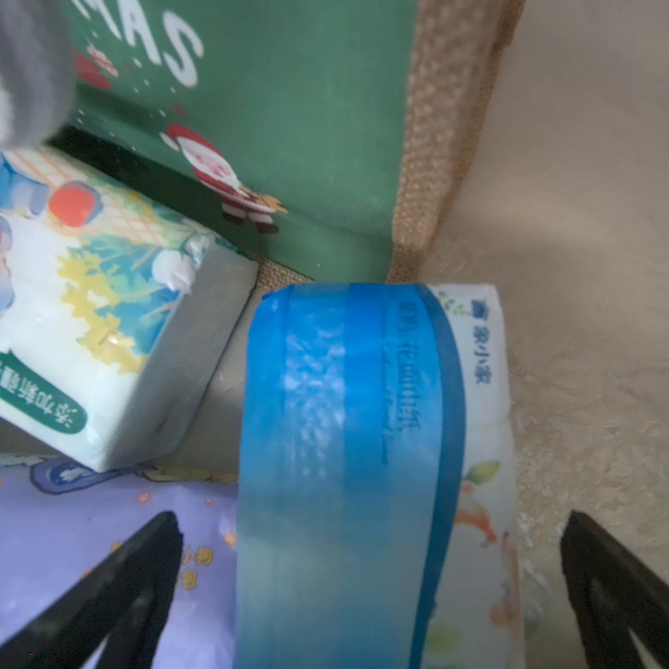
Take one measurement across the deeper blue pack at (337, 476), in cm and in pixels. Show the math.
True size ≈ 6.2 cm
Opposite edges: (239, 476), (515, 476)
Apparent size = 515 − 239 = 276 px
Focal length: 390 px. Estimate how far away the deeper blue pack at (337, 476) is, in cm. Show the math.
Depth = focal length × true size ÷ apparent size = 390 × 6.2 ÷ 276 = 8.8 cm
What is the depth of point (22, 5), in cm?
6.1
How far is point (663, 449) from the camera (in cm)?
17.5
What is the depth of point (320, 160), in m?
0.111
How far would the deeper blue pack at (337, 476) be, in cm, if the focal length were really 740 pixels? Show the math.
Depth = focal length × true size ÷ apparent size = 740 × 6.2 ÷ 276 = 16.6 cm
